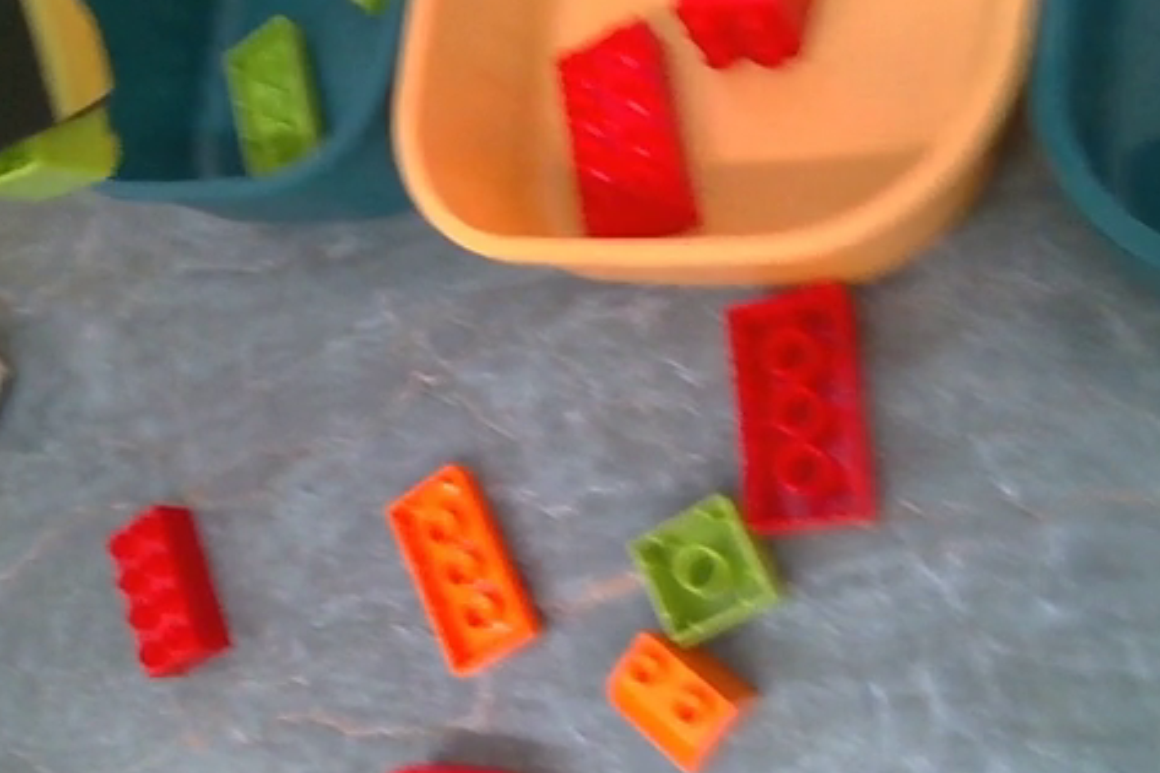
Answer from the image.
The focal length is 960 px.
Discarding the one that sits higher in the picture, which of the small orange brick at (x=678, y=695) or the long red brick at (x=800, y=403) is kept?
the small orange brick
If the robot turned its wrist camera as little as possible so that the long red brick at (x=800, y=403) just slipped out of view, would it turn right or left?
left
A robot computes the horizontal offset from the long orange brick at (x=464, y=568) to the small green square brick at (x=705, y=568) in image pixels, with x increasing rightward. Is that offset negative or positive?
positive
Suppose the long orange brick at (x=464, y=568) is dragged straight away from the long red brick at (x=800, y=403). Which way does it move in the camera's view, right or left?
left
